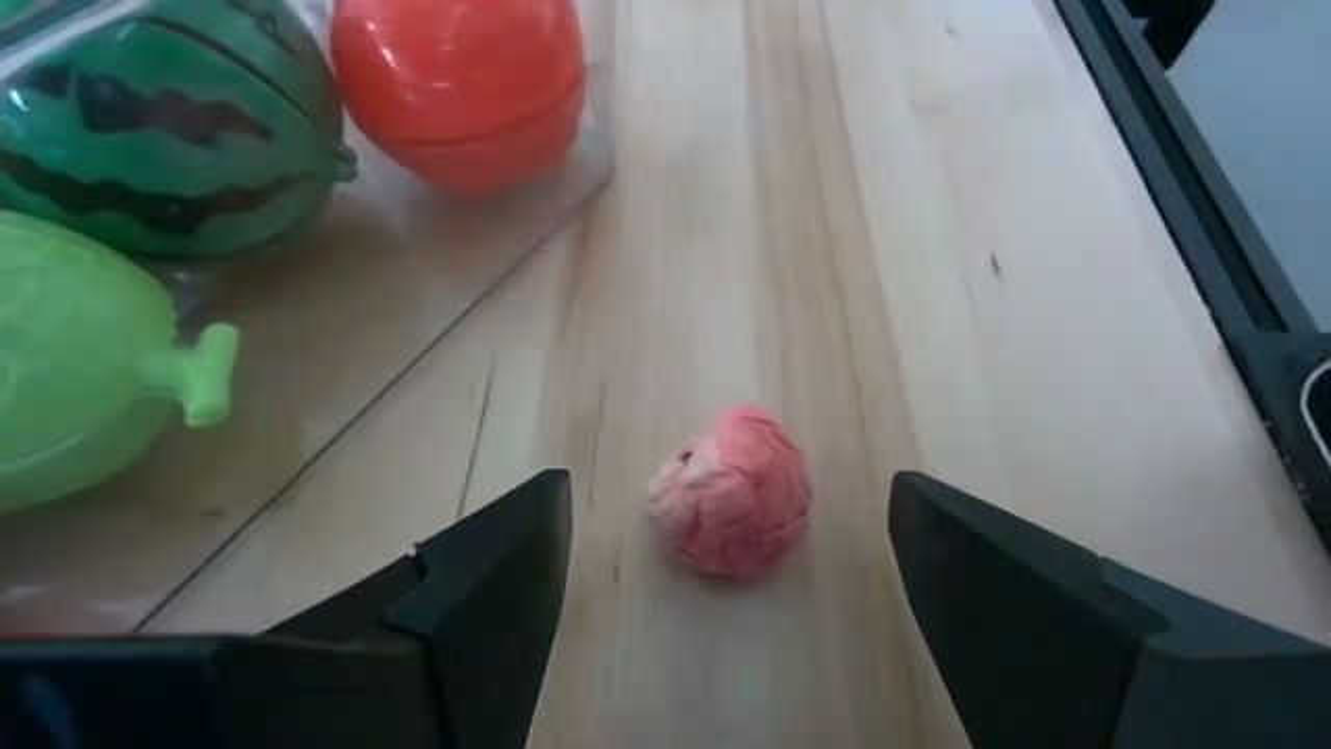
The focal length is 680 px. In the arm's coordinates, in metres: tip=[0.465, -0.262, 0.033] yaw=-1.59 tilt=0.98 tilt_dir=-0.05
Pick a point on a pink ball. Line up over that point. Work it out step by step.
Pink ball: pixel (728, 492)
Going straight down, the gripper lands at: (733, 499)
Error right in the image ≈ -0.001 m
Error up in the image ≈ 0.001 m
Image right, in the arm's axes = (cos(yaw), sin(yaw)) = (cos(-1.59), sin(-1.59)) = (-0.019, -1.000)
Image up, in the arm's axes = (-sin(yaw), cos(yaw)) = (1.000, -0.019)
Move = error right · image right + error up · image up = -0.001 · (-0.019, -1.000) + 0.001 · (1.000, -0.019) = (0.001, 0.001) m
Target = tip + move = (0.465, -0.262) + (0.001, 0.001) = (0.466, -0.261) m
Distance to move = √(0.001² + 0.001²) = 0.001 m
Lined up before moving (within 0.02 m)? 0.001 < 0.02, so yes
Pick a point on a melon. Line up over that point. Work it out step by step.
Melon: pixel (177, 125)
Going straight down, the gripper lands at: (733, 499)
Error right in the image ≈ -0.093 m
Error up in the image ≈ 0.049 m
Image right, in the arm's axes = (cos(yaw), sin(yaw)) = (cos(-1.59), sin(-1.59)) = (-0.019, -1.000)
Image up, in the arm's axes = (-sin(yaw), cos(yaw)) = (1.000, -0.019)
Move = error right · image right + error up · image up = -0.093 · (-0.019, -1.000) + 0.049 · (1.000, -0.019) = (0.051, 0.092) m
Target = tip + move = (0.465, -0.262) + (0.051, 0.092) = (0.516, -0.170) m
Distance to move = √(0.051² + 0.092²) = 0.105 m
Lined up before moving (within 0.02 m)? 0.105 ≥ 0.02, so no
